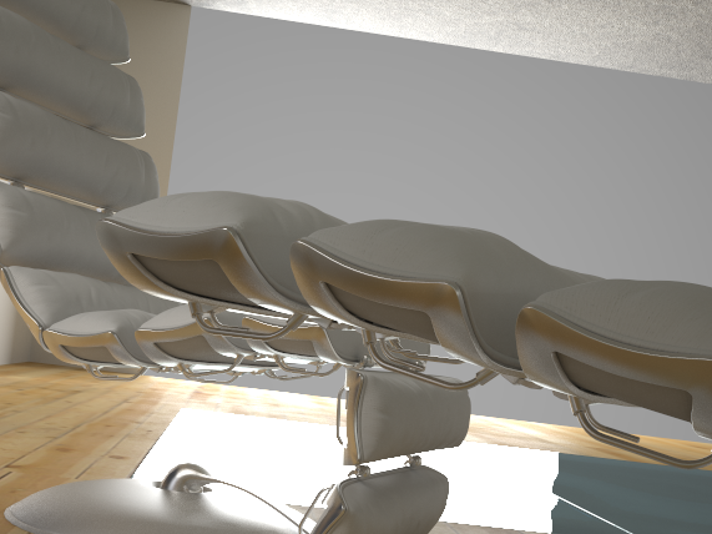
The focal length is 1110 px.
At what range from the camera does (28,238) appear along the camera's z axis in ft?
5.57

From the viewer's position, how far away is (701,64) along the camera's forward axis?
728cm

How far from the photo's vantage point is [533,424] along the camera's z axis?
7046mm

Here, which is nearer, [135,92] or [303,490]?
[135,92]

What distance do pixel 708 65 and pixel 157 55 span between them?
3.59 meters

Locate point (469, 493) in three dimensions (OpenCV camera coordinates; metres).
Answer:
(0.29, 0.58, 2.82)

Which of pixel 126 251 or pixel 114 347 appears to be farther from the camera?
pixel 114 347

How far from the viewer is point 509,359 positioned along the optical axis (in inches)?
28.4

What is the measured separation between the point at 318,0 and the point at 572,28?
1.57 metres

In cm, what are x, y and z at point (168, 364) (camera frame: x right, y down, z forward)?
(-28, 15, 164)

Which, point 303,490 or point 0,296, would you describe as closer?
point 303,490

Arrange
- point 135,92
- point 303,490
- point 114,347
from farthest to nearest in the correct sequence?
point 303,490, point 135,92, point 114,347

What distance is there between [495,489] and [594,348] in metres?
2.46

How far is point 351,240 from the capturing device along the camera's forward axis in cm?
69

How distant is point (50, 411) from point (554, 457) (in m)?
2.00

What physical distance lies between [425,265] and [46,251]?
3.96 feet

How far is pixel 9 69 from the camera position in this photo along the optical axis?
1808mm

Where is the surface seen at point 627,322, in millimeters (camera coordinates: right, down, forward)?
(147, 30, 601)

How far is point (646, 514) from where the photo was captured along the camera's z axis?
2.85 m

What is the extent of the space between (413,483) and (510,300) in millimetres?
1106

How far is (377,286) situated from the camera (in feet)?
2.20

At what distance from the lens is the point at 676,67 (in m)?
7.43

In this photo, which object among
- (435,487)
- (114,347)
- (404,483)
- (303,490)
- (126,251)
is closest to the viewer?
(126,251)
